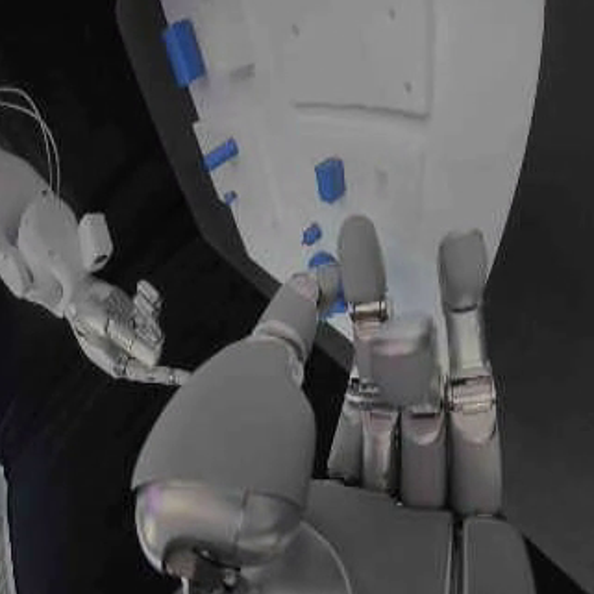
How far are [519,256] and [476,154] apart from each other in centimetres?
5.0

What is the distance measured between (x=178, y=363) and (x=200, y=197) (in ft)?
1.963

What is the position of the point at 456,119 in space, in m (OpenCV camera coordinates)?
(0.068, -0.066, 0.089)

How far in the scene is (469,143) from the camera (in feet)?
0.295

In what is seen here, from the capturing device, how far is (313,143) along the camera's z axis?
0.169 meters

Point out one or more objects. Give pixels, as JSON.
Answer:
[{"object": "board", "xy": [389, 6]}]

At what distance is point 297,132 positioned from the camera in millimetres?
176

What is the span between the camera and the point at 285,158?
202mm

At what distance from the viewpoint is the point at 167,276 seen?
4.024ft

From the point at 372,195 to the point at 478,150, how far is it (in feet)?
0.237

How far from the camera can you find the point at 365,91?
115mm

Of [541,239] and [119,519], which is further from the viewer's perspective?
[119,519]

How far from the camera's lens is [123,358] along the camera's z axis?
29.7 cm

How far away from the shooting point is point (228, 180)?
0.307m

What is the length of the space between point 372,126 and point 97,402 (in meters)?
1.348

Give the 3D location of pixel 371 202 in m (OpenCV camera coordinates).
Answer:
(0.048, -0.051, 0.159)

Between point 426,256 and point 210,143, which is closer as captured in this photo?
point 426,256

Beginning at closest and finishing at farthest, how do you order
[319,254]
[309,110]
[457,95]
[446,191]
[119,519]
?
1. [457,95]
2. [446,191]
3. [309,110]
4. [319,254]
5. [119,519]
